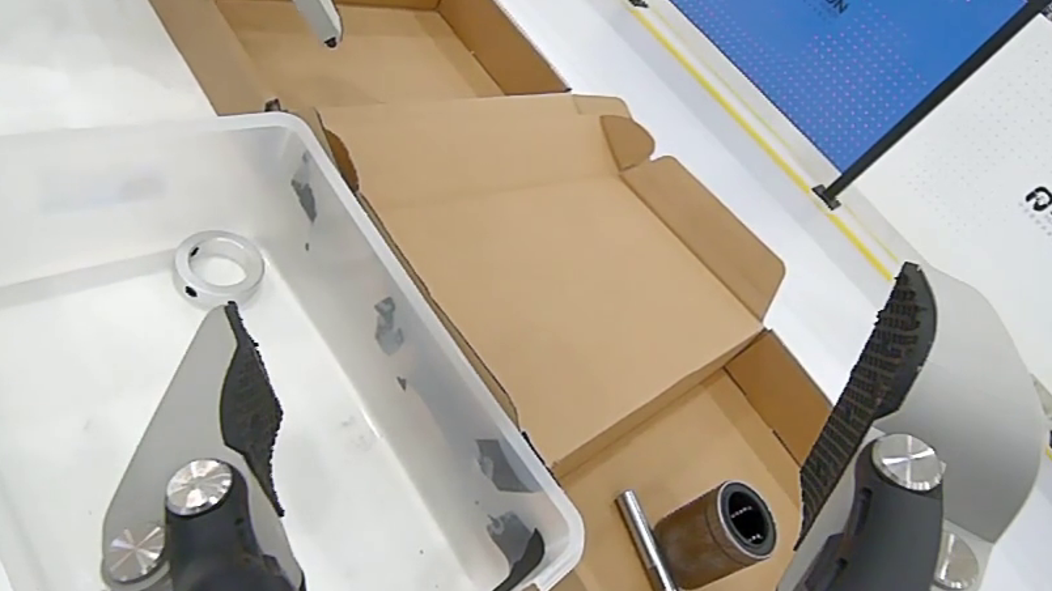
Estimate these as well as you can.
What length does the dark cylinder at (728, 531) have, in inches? ~3.0 in.
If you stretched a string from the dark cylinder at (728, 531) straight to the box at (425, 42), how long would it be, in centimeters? ~55.4 cm.
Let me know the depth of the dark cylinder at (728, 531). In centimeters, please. ~38.4 cm.
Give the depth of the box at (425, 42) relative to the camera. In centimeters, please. ~68.0 cm.
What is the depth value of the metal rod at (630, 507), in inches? ~17.0 in.
